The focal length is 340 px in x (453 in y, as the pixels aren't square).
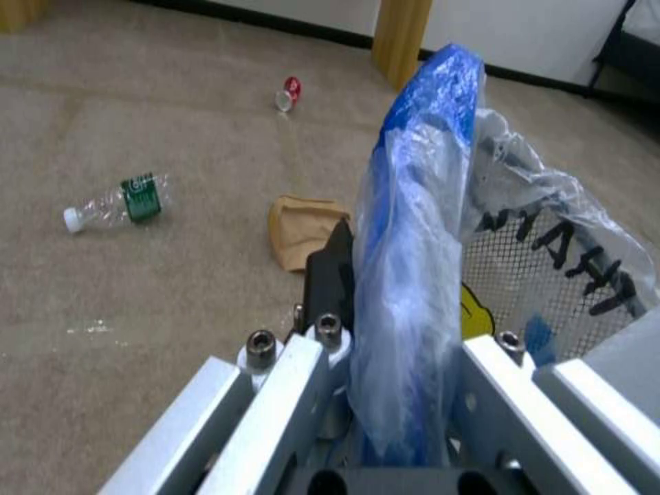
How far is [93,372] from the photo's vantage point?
17.45 inches

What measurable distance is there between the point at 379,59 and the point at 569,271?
5.148 feet

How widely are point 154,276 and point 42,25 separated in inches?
38.00

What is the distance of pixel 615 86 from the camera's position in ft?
7.390

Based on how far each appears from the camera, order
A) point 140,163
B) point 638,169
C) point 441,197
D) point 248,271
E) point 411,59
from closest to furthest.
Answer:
point 441,197
point 248,271
point 140,163
point 411,59
point 638,169

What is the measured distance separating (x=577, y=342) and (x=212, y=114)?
0.957m

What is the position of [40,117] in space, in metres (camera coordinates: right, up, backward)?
(-0.664, 0.222, -0.758)

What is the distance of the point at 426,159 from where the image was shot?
102 millimetres

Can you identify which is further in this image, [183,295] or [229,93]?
[229,93]

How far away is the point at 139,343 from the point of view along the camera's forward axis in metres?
0.484

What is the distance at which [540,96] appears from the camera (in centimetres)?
200.3

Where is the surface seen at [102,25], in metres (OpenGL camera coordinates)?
(-0.806, 0.584, -1.166)

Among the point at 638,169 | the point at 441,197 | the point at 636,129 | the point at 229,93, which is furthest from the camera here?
the point at 636,129

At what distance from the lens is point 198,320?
530 millimetres

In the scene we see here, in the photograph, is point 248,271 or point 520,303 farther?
point 248,271

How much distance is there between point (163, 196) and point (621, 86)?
2890mm

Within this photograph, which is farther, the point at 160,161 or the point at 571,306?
the point at 160,161

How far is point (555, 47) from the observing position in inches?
80.59

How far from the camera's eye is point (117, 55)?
1042mm

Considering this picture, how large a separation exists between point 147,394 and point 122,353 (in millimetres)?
66

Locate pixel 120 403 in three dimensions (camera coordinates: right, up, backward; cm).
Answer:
(-27.2, -15.1, -42.8)

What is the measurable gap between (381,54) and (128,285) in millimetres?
1377

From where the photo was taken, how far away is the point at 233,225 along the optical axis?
27.01 inches
